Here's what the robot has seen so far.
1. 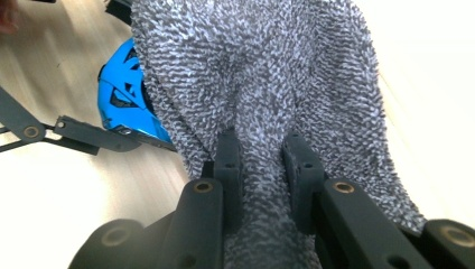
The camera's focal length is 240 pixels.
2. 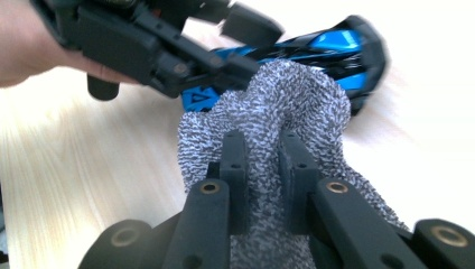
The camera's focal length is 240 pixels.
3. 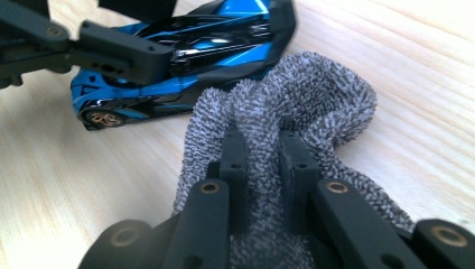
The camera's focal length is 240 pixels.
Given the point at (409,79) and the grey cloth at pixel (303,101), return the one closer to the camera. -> the grey cloth at pixel (303,101)
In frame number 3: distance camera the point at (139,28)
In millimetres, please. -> 156 mm
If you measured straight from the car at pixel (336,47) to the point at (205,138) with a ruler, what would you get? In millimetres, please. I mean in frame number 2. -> 123 mm
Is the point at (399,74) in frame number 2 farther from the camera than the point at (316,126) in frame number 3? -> yes
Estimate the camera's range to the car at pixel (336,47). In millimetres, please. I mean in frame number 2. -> 166 mm
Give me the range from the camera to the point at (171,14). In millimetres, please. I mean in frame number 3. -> 143 mm
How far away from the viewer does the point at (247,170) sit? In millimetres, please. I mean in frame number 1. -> 87 mm
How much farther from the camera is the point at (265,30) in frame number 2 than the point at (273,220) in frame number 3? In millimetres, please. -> 95 mm
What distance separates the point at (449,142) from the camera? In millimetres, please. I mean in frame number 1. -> 150 mm
